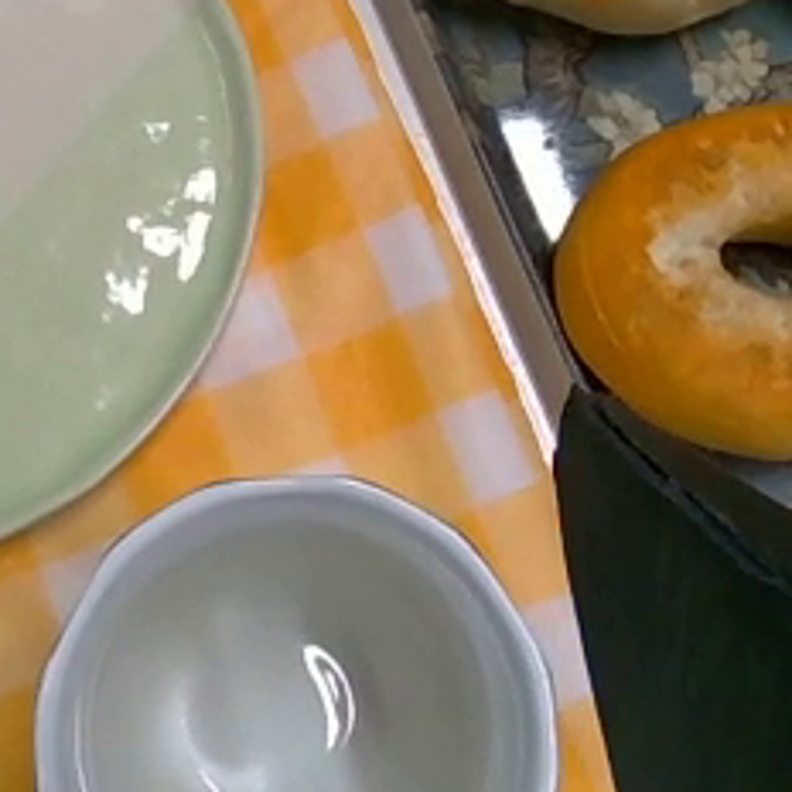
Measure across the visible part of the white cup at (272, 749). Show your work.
Physical size ≈ 8.2 cm
Edges: (35, 749), (558, 749)
Size in pixels = 558 - 35 = 523 px
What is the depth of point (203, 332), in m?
0.328
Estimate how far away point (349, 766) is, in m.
0.296
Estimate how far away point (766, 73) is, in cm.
36.0
